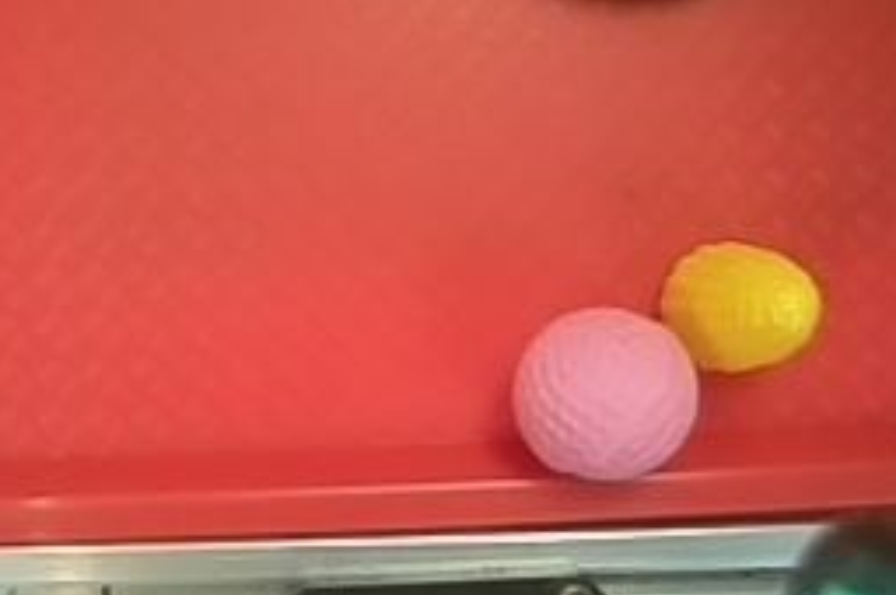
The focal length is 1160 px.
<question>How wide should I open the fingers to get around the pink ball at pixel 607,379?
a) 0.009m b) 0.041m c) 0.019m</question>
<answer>b</answer>
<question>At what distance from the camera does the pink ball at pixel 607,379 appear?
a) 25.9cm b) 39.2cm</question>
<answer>a</answer>
